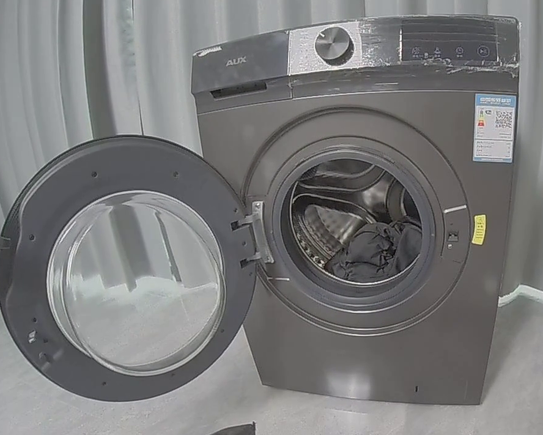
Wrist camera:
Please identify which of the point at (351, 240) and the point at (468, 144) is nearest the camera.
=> The point at (468, 144)
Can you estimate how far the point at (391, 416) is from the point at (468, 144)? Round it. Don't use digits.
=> Sixty-five centimetres
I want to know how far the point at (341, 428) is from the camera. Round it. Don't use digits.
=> Sixty-five centimetres
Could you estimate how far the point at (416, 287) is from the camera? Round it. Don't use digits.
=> Fifty-six centimetres
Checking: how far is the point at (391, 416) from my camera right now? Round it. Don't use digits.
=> Sixty-four centimetres
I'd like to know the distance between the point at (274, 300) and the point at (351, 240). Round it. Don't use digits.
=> Twenty-three centimetres
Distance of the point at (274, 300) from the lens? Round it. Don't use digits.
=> Seventy-two centimetres
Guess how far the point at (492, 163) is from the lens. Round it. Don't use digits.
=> Forty-three centimetres
